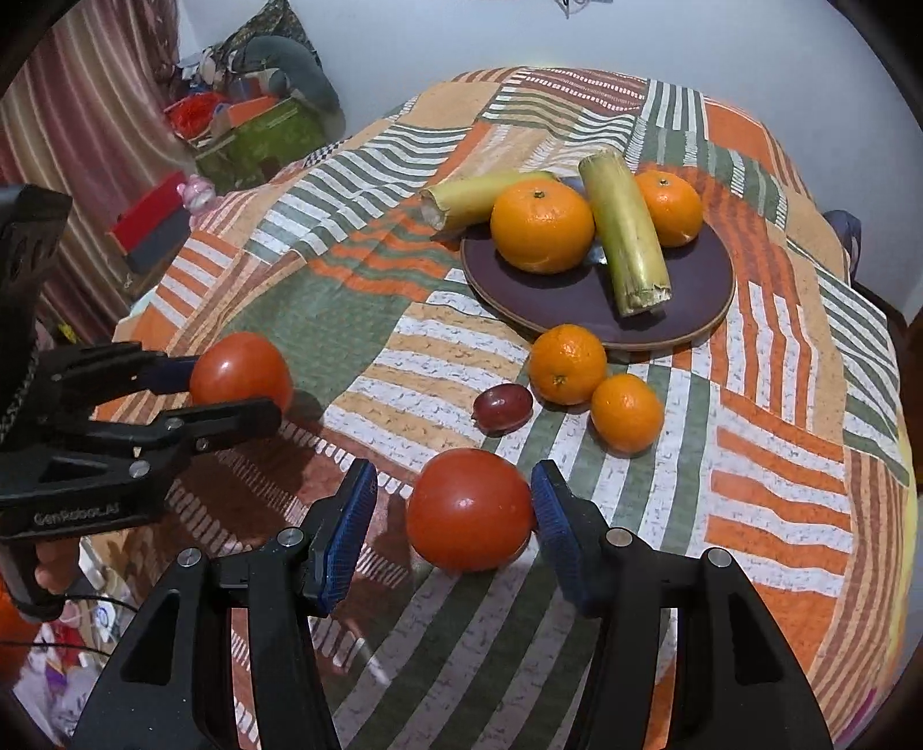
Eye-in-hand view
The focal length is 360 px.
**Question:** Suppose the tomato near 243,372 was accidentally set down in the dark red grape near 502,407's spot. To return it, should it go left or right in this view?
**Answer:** left

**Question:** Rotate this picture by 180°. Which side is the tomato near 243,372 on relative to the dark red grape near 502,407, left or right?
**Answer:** right

